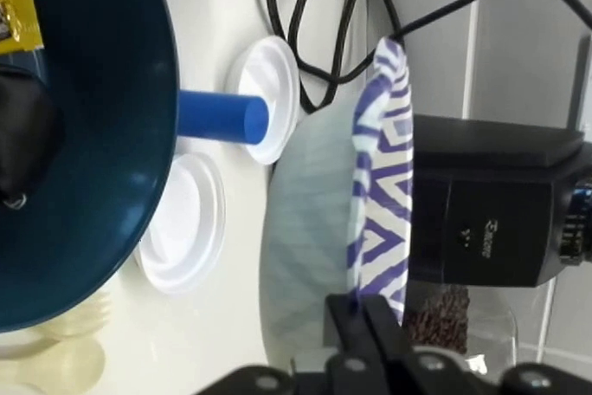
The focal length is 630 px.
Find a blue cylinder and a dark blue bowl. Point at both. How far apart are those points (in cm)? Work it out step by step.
Blue cylinder: pixel (216, 117), depth ~ 37.8 cm
Dark blue bowl: pixel (112, 216), depth ~ 29.9 cm
Offset in the image plane ~ 7.8 cm
Depth offset = 37.8 - 29.9 = 7.9 cm
Distance = sqrt(offset in the image plane**2 + depth offset**2) = sqrt(7.8**2 + 7.9**2) = 11.1 cm
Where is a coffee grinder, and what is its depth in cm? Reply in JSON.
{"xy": [493, 207], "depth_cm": 45.5}
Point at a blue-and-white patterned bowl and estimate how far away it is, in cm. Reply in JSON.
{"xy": [310, 242], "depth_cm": 17.3}
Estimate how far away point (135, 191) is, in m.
0.303
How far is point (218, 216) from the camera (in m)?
0.451
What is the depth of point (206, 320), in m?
0.484
